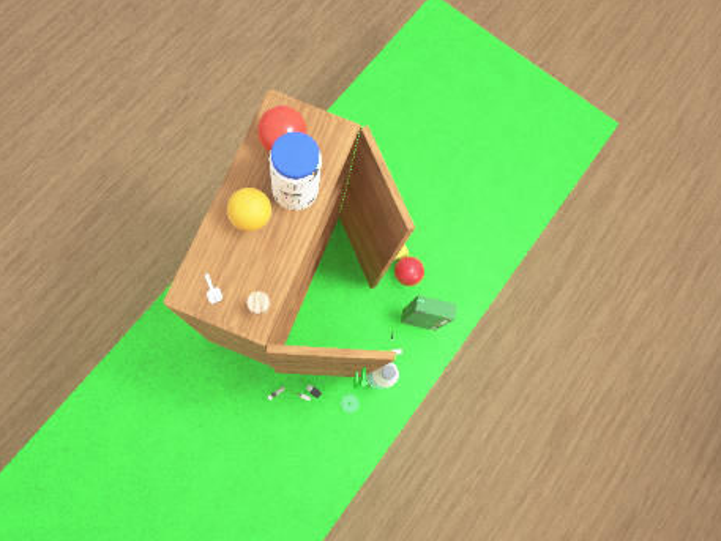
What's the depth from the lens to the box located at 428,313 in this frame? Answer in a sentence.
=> The picture puts the box located at 428,313 at a depth of 4.1 ft.
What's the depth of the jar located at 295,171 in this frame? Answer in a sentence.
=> The picture puts the jar located at 295,171 at a depth of 2.6 ft.
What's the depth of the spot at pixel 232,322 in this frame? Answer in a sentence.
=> The picture puts the spot at pixel 232,322 at a depth of 2.9 ft.
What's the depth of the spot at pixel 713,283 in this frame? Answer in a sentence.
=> The picture puts the spot at pixel 713,283 at a depth of 7.4 ft.
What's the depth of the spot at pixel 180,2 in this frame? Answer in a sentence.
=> The picture puts the spot at pixel 180,2 at a depth of 7.6 ft.
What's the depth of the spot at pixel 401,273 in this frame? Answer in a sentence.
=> The picture puts the spot at pixel 401,273 at a depth of 4.5 ft.
